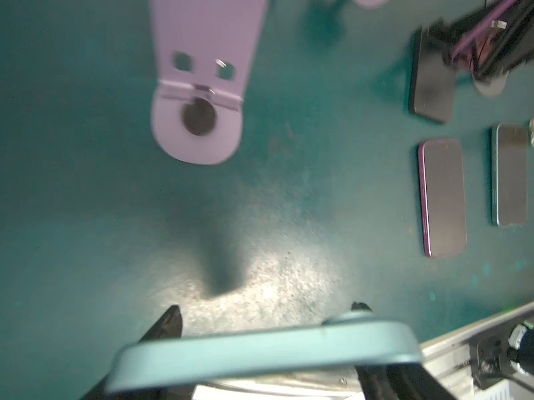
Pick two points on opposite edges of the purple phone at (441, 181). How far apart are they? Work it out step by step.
Actual span ≈ 15.0 cm
Opposite edges: (439, 139), (446, 256)
Span in pixels = sqrt((446 - 439)^2 + (256 - 139)^2) = 117 px
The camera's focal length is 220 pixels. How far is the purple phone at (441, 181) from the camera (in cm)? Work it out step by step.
Depth = focal length * actual span / span in pixels = 220 * 15.0 / 117 = 28.2 cm
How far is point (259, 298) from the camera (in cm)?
23.5
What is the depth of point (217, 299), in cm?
22.3
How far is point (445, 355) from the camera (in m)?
0.31
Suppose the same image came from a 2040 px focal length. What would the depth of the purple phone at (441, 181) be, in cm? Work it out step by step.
Depth = focal length * actual span / span in pixels = 2040 * 15.0 / 117 = 261.5 cm
